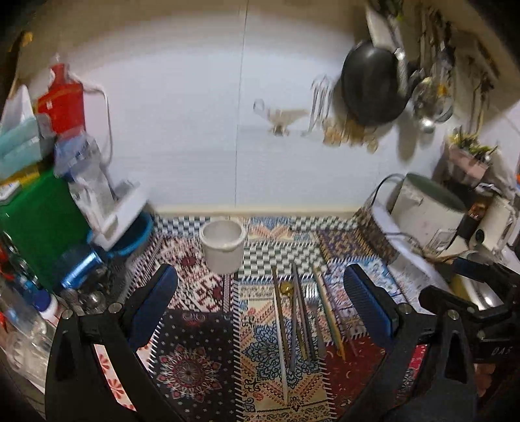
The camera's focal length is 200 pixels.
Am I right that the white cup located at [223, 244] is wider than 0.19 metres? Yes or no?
No
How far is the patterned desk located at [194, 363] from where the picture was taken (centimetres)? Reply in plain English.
From the lens, the patterned desk located at [194, 363] is about 23.8 centimetres away.
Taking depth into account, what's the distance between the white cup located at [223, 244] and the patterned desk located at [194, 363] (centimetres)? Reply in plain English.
Straight-line distance, the white cup located at [223, 244] to the patterned desk located at [194, 363]: 22.3 centimetres.
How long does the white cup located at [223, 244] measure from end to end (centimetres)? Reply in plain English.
The length of the white cup located at [223, 244] is about 11.9 centimetres.
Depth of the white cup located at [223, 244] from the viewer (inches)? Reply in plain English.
The range from the camera to the white cup located at [223, 244] is 14.1 inches.
